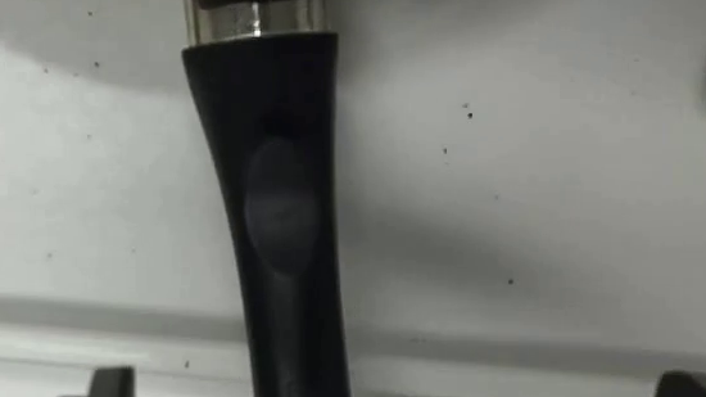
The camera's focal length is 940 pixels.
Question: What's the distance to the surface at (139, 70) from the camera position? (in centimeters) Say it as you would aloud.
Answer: thirty centimetres

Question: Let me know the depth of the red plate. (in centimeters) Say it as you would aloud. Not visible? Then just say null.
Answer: null

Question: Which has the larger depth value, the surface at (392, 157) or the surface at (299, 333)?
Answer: the surface at (392, 157)

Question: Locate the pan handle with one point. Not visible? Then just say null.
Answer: (294, 324)

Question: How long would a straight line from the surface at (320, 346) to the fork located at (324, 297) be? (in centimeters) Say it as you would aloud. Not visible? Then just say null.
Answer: null

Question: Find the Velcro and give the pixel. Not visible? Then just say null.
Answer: null

